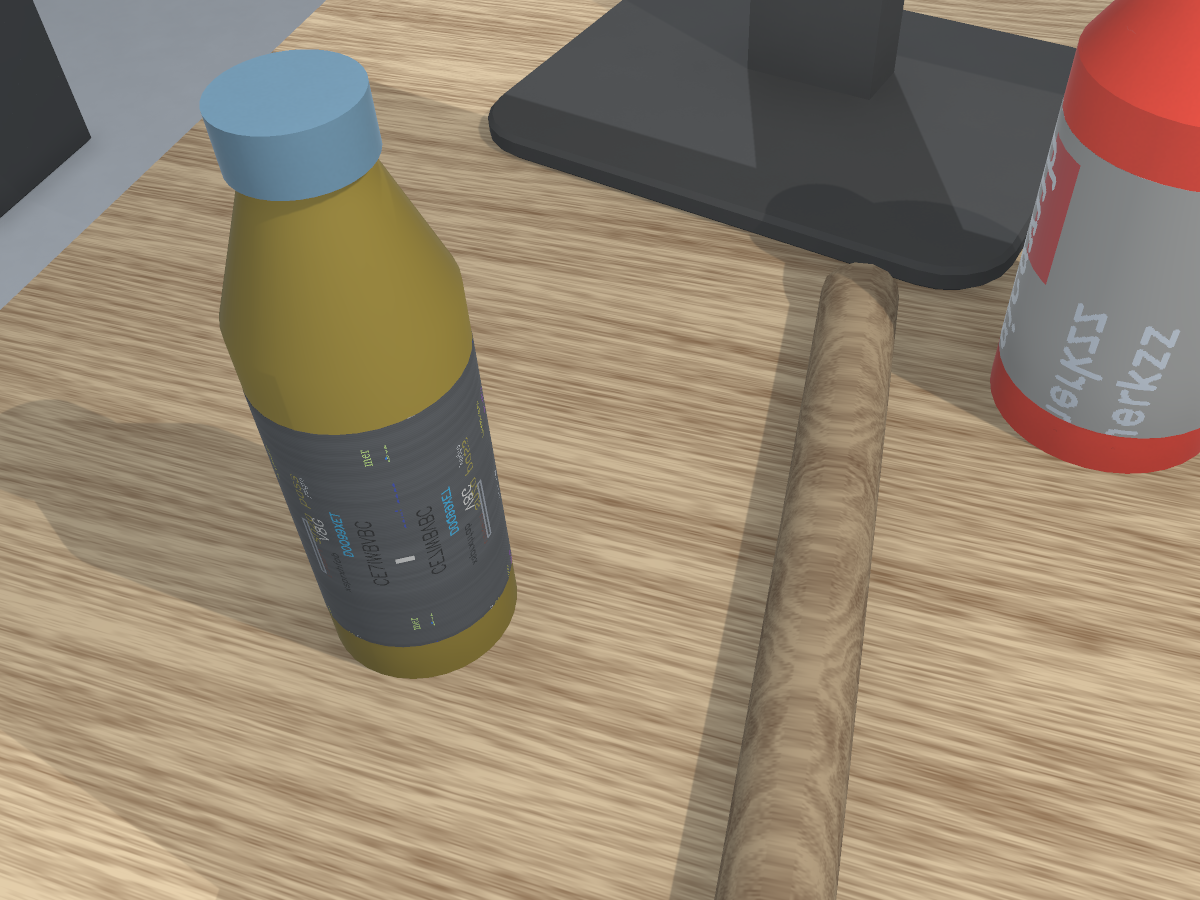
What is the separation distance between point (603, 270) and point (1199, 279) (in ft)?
0.65

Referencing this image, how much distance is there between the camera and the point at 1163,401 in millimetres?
313

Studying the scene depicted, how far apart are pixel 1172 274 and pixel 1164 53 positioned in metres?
0.05

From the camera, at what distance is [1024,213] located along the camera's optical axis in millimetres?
406

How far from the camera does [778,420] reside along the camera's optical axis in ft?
1.17

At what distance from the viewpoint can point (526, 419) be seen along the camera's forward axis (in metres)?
0.36

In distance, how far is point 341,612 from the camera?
28.7 cm

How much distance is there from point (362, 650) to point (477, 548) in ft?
0.15

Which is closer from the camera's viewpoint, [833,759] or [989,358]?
[833,759]

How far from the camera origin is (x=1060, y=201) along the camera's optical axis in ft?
0.98

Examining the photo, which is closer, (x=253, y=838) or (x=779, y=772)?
(x=779, y=772)

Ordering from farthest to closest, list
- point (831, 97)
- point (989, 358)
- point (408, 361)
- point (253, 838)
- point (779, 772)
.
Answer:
point (831, 97) > point (989, 358) > point (253, 838) > point (779, 772) > point (408, 361)

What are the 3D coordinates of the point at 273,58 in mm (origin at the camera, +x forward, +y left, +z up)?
(214, 61, 73)

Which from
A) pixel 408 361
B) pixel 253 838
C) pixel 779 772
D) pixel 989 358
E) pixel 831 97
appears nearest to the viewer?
pixel 408 361

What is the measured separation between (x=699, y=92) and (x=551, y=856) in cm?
32.3

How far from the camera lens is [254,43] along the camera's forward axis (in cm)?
190.0

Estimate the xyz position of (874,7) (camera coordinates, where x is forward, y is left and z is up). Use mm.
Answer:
(436, -104, 168)

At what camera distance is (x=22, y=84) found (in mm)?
1574

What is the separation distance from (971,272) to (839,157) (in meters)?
0.08

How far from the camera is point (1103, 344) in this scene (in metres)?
0.31

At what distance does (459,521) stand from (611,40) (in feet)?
1.03

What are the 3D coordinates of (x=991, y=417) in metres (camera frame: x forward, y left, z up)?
(0.353, -0.120, 0.010)

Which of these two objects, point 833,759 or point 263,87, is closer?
point 263,87
